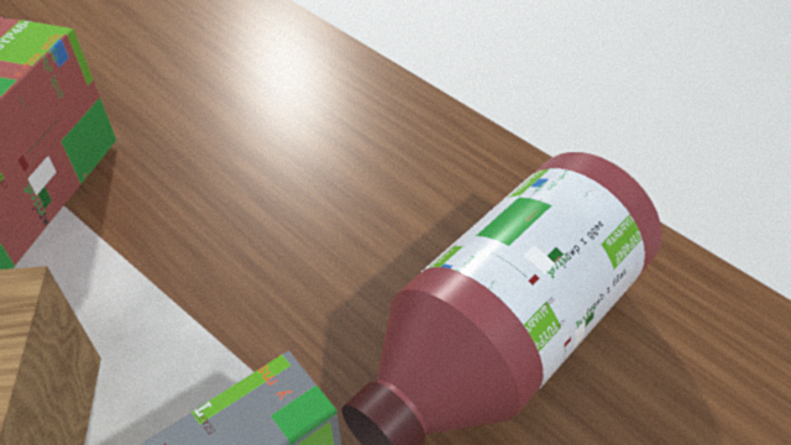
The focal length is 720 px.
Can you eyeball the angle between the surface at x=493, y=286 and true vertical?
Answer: Around 83 degrees
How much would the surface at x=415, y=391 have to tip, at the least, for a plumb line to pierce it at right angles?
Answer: Around 38 degrees
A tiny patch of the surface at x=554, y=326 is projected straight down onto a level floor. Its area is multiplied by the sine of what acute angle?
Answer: Around 35 degrees
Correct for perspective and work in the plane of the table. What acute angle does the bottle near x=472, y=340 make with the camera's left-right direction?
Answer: Around 47 degrees
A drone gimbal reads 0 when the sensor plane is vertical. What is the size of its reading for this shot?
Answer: Around 48 degrees
